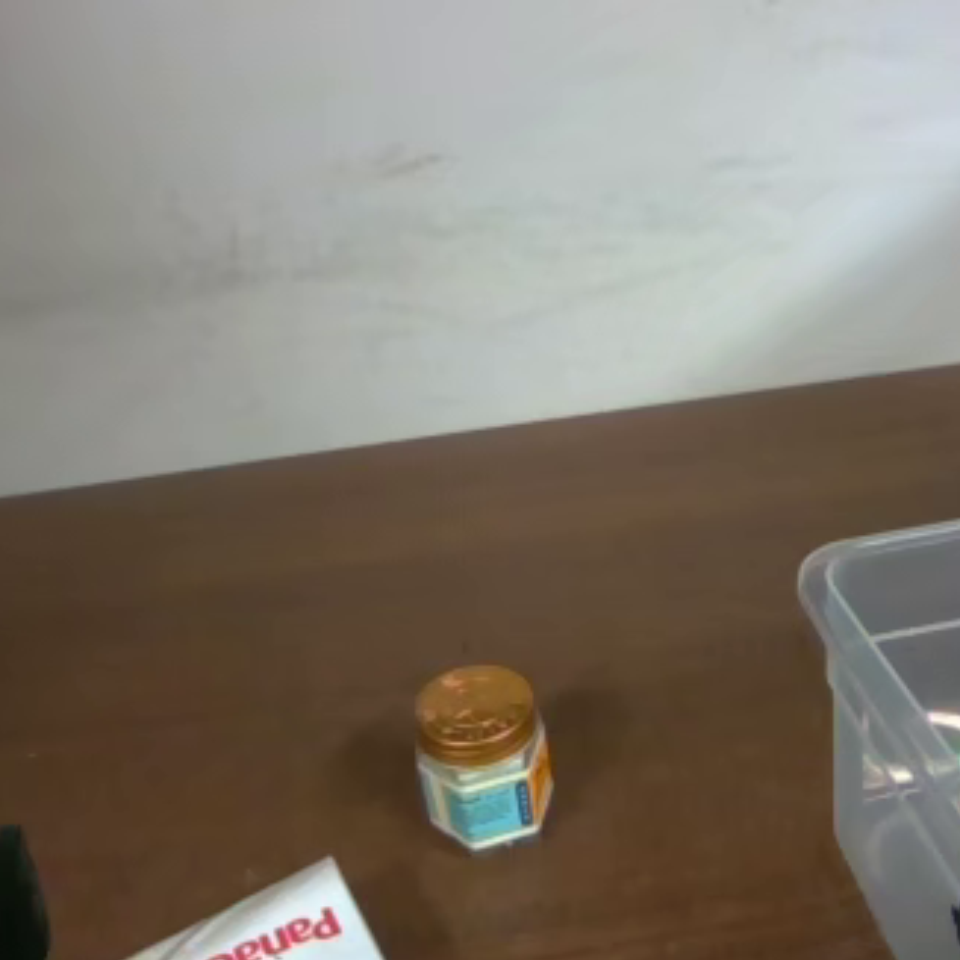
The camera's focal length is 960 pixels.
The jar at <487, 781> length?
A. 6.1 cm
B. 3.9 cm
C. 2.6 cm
A. 6.1 cm
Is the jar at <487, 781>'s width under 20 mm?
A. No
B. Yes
A. No
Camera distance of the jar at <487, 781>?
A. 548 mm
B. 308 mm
B. 308 mm
